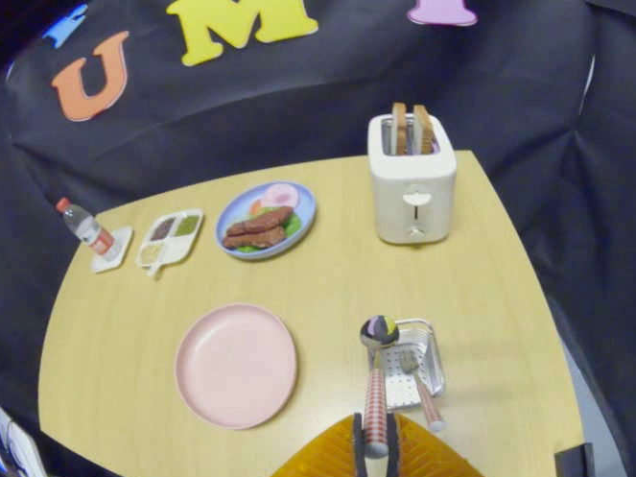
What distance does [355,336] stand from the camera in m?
0.405

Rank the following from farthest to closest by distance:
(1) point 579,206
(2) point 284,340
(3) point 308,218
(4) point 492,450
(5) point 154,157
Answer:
(5) point 154,157 → (1) point 579,206 → (3) point 308,218 → (2) point 284,340 → (4) point 492,450

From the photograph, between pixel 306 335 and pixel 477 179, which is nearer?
pixel 306 335

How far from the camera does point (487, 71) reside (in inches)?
22.48

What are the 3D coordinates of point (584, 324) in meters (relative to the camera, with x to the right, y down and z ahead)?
(0.802, 0.277, 0.644)

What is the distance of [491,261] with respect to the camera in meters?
0.437

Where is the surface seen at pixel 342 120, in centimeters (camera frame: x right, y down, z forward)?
(4.7, -35.2, 74.6)

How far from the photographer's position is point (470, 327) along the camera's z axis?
36.4cm

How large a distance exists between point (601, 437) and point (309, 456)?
1.099 meters

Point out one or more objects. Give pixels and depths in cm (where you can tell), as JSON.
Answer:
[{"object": "wire cutlery holder", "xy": [428, 346]}, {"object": "spoon", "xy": [376, 382]}, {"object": "pink plate", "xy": [236, 365], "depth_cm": 40.6}, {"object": "coaster", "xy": [117, 253]}, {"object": "small divided tray", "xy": [170, 239], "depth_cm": 63.0}, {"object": "fork", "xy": [421, 387]}]

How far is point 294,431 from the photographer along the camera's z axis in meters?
0.318

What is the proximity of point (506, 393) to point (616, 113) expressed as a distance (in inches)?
29.98

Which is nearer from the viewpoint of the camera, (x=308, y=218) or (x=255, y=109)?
(x=308, y=218)

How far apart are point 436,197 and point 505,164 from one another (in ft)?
1.803

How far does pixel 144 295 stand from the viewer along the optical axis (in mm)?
564

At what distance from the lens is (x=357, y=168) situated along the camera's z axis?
70.5cm

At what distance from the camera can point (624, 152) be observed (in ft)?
1.386

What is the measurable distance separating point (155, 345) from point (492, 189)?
0.740 m
